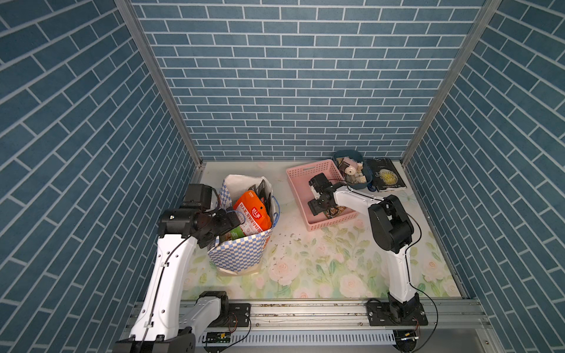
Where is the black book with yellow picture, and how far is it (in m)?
(385, 177), 1.145 m
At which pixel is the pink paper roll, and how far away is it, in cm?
(350, 171), 110.6 cm
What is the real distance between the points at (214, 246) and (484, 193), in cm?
91.7
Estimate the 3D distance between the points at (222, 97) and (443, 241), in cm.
118.9
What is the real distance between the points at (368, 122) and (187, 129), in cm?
91.8
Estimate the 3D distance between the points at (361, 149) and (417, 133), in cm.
28.5
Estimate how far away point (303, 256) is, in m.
0.89
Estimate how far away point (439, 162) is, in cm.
99.1
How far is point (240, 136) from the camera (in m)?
1.15
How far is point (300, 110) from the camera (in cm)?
103.1
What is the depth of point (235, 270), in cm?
74.3
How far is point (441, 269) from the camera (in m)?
0.86
